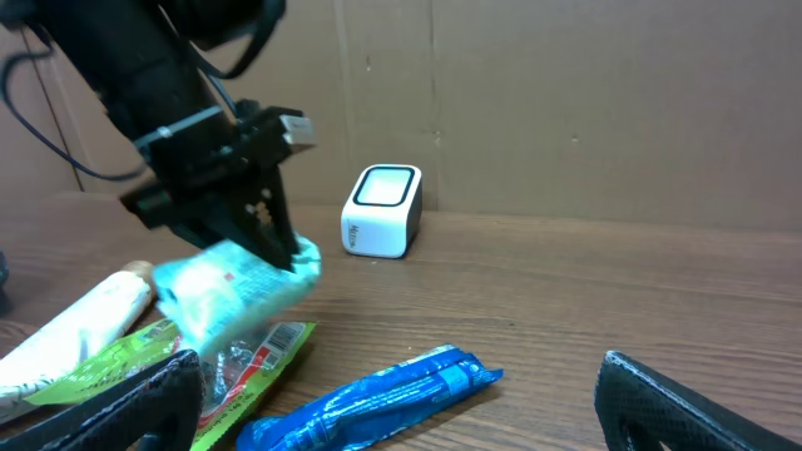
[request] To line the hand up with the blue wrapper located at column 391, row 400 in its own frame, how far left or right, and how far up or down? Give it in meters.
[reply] left by 0.005 m, then down by 0.153 m
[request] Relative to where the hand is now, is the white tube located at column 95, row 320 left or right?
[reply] left
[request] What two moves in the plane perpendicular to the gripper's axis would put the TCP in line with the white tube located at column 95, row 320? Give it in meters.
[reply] left by 0.294 m, then down by 0.176 m
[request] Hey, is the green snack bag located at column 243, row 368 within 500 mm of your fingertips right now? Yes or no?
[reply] yes
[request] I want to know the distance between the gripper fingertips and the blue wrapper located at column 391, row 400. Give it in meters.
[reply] 0.200 m
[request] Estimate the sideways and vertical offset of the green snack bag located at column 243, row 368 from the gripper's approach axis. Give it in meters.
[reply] left by 0.129 m, then down by 0.178 m
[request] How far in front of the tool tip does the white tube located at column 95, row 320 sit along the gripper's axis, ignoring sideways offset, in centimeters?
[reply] 24.3 cm
